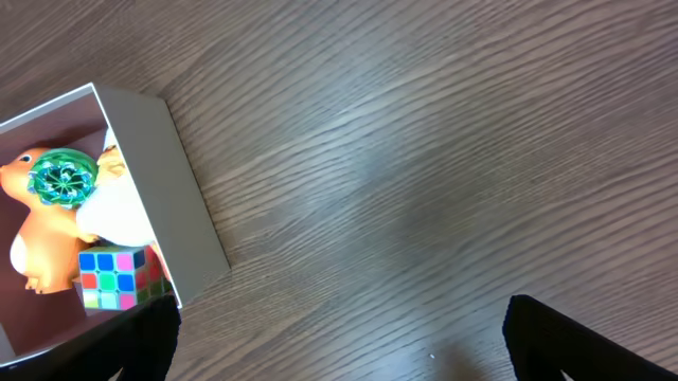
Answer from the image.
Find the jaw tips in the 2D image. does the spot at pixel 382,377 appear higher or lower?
In the 2D image, the spot at pixel 382,377 appears lower than the jaw tips.
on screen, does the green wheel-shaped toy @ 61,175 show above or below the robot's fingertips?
In the photo, the green wheel-shaped toy @ 61,175 is above the robot's fingertips.
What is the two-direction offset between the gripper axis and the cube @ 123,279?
The gripper should go 0.199m left and 0.138m down.
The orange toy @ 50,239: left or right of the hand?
Left.
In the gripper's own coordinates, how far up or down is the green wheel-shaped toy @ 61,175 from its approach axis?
Shift 0.044m down.
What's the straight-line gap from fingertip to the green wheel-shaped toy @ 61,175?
I'd put it at 0.327m.
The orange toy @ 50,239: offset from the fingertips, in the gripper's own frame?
Move 0.268m left, 0.104m down and 0.195m forward.
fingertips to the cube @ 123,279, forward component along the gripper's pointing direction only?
Looks like 0.180m.
